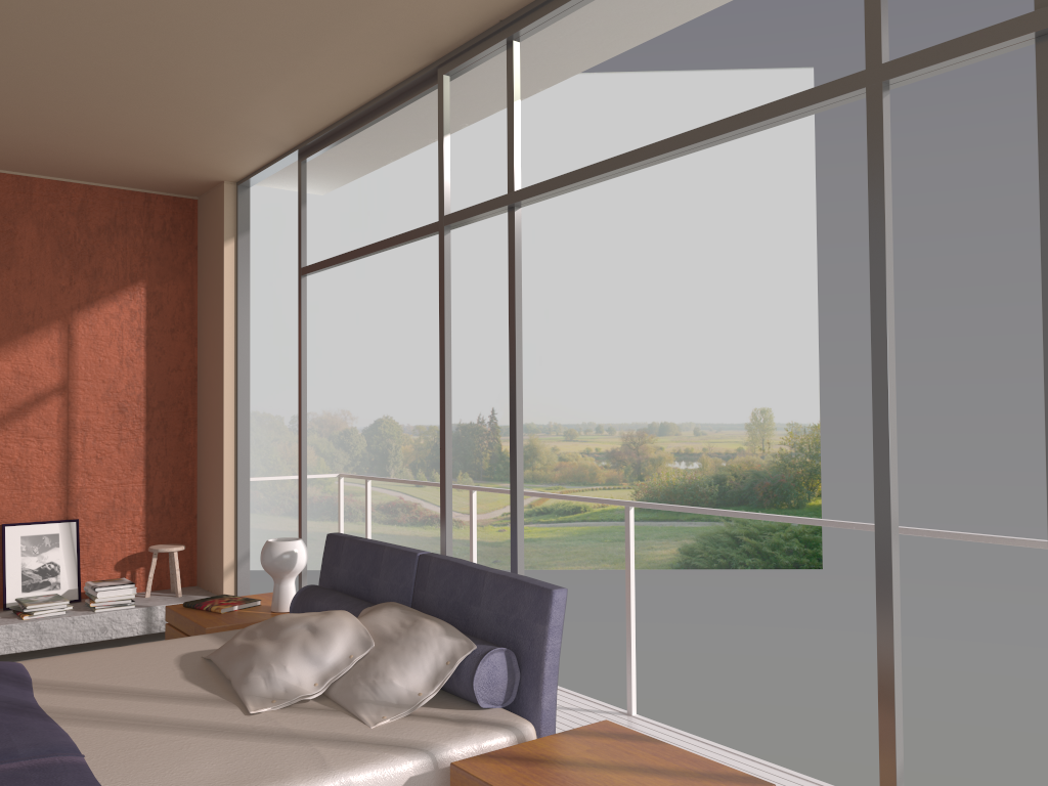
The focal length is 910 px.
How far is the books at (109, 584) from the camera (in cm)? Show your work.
Endpoints: (84, 586), (134, 583)
Real size ≈ 32.8 cm
Size in the image = sqrt((134 - 84)^2 + (586 - 583)^2) = 50 px
Distance from the camera = focal length * real size / size in the image = 910 * 32.8 / 50 = 597.0 cm
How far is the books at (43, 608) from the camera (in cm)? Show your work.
Endpoints: (22, 610), (70, 606)
Real size ≈ 31.0 cm
Size in the image = sqrt((70 - 22)^2 + (610 - 606)^2) = 48 px
Distance from the camera = focal length * real size / size in the image = 910 * 31.0 / 48 = 587.7 cm
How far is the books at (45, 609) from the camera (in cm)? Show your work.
Endpoints: (13, 612), (72, 605)
Real size ≈ 37.9 cm
Size in the image = sqrt((72 - 13)^2 + (612 - 605)^2) = 59 px
Distance from the camera = focal length * real size / size in the image = 910 * 37.9 / 59 = 584.6 cm
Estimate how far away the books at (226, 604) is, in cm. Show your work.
Endpoints: (183, 604), (260, 604)
Real size ≈ 38.3 cm
Size in the image = 260 - 183 = 77 px
Distance from the camera = focal length * real size / size in the image = 910 * 38.3 / 77 = 452.6 cm
